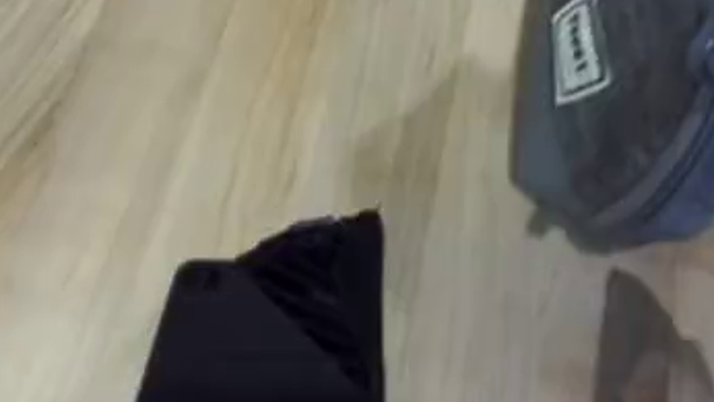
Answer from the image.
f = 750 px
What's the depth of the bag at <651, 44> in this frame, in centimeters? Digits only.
22.3
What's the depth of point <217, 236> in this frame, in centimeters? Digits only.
25.7
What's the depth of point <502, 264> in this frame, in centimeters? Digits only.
26.4
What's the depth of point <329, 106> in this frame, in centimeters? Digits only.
27.9
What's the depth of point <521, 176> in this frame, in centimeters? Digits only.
27.2
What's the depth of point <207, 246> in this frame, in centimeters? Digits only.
25.5
